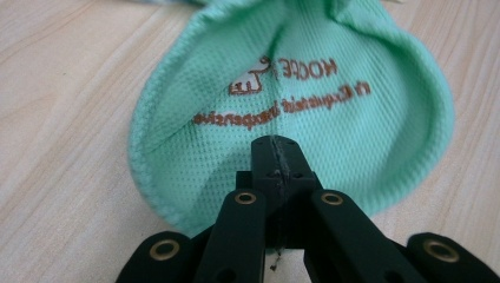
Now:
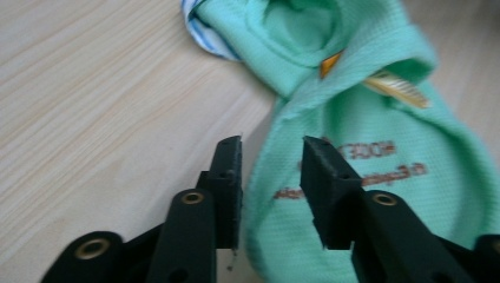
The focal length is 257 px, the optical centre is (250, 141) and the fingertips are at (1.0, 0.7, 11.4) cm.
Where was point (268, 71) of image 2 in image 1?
out of view
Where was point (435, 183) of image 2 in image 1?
[378, 103]
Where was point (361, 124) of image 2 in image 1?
[299, 39]
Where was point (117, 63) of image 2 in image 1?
out of view
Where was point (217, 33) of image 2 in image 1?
out of view
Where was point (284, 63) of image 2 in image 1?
out of view
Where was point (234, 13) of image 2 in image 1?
out of view
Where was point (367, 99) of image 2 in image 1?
[307, 8]
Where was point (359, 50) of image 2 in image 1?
out of view
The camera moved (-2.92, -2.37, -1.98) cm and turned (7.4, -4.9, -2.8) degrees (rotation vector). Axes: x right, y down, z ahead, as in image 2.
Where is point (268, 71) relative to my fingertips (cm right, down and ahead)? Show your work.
Same point in image 1: out of view, so can't triangulate
Depth by eye: about 16.6 cm
Right of the camera = (x - centre x) * depth / focal length = (268 - 250) * 16.6 / 257 = 1.2 cm
Down from the camera = (y - centre y) * depth / focal length = (71 - 141) * 16.6 / 257 = -4.5 cm
From the fingertips = (right, down, depth) - fingertips = (1.2, -4.5, 16.6) - (1.0, 0.7, 11.4) = (0.2, -5.2, 5.2) cm
Is that point where the fingertips would close? no
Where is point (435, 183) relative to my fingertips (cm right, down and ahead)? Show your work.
Same point in image 1: (378, 103)
Lens distortion: small
Corrected for the turn = (378, 103) rotated by (-7.4, 4.9, 2.8) degrees = (406, 143)
Parallax in y = 143 - 183 = -40 px
Pixels from centre = 143 - 141 = 2 px
Depth = (focal length * move down - pixels from centre * move ahead) / parallax = (257 * (-2.37) - 2 * (-1.98)) / (-40) = (-609.09 - (-3.96)) / (-40) = -605.13 / (-40) = 15.1 cm
Right of the camera = (x - centre x) * depth / focal length = (435 - 250) * 15.1 / 257 = 10.9 cm
Down from the camera = (y - centre y) * depth / focal length = (183 - 141) * 15.1 / 257 = 2.5 cm
From the fingertips = (right, down, depth) - fingertips = (10.9, 2.5, 15.1) - (1.0, 0.7, 11.4) = (9.9, 1.8, 3.7) cm
Is that point where the fingertips would close? no
